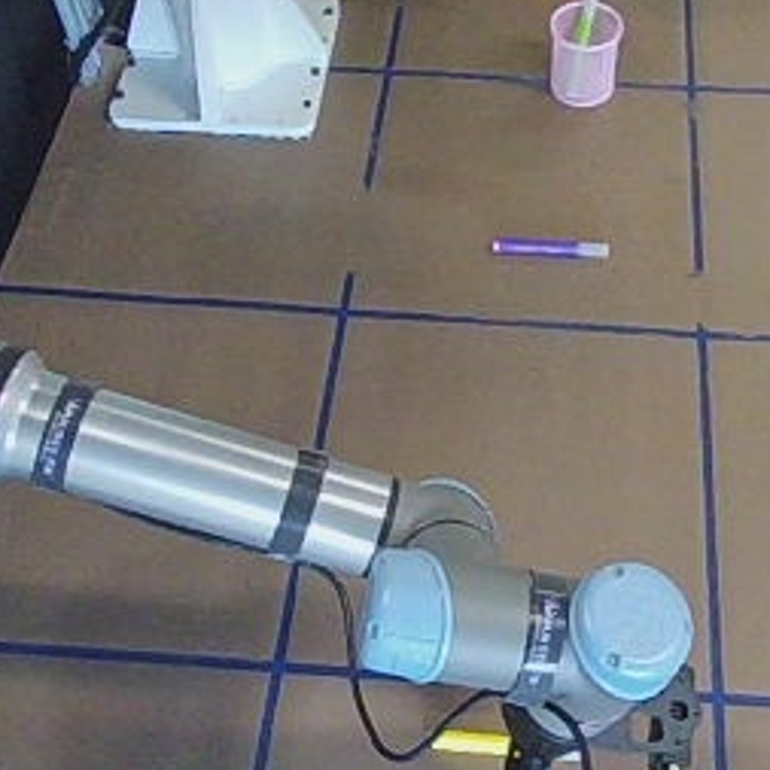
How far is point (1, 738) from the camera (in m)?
0.987
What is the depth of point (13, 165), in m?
1.523
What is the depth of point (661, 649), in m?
0.654
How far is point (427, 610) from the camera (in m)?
0.656
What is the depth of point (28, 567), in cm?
108.1
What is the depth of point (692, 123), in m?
1.431
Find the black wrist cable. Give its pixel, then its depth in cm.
(360, 719), 100.0 cm
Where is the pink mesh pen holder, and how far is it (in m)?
(582, 56), 1.408 m
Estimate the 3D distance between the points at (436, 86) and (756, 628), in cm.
79.7
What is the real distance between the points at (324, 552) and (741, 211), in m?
0.765
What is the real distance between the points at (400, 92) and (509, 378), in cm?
46.4
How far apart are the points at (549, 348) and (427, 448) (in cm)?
17.9
